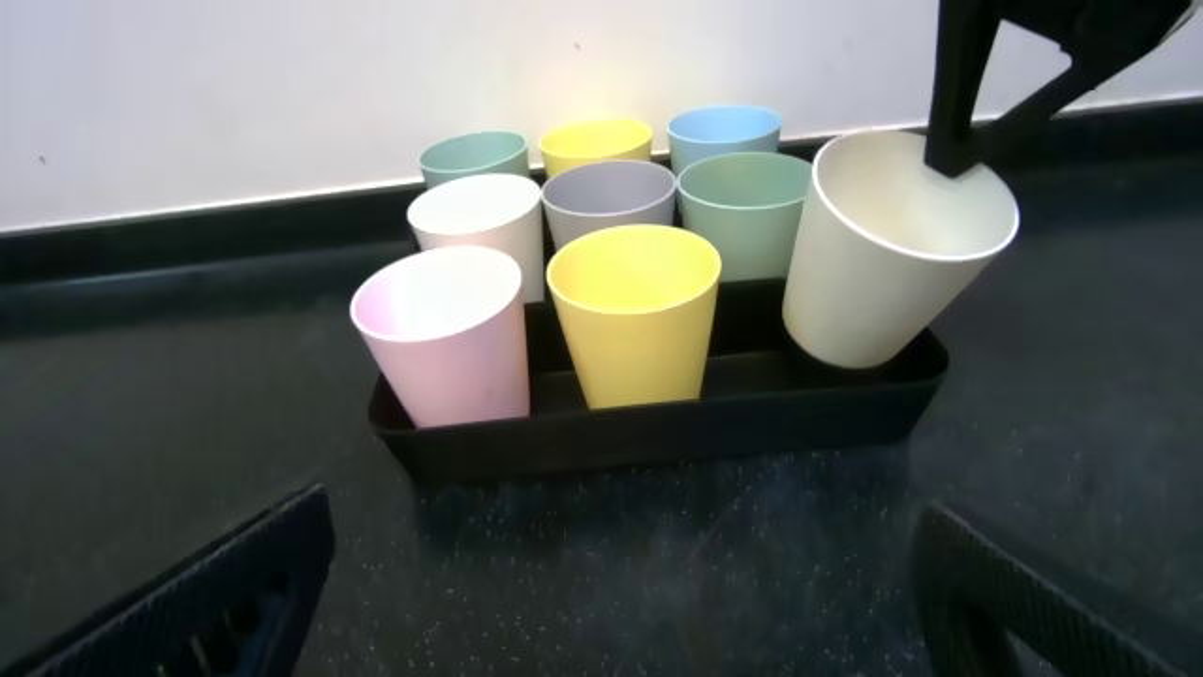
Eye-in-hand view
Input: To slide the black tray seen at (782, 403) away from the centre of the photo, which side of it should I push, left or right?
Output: left
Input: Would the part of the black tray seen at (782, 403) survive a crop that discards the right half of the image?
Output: no
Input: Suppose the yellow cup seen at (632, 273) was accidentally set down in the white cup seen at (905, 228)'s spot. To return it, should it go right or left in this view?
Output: left
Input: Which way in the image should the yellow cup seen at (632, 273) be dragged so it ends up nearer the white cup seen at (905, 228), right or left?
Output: right
